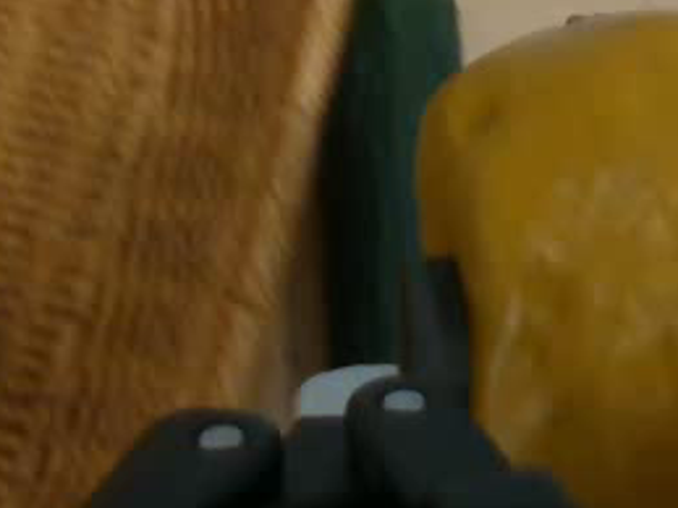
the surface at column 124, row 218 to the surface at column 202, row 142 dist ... 1 in.
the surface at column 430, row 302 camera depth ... 7 in.
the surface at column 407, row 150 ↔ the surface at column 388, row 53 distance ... 1 in.
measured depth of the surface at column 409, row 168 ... 15 in.
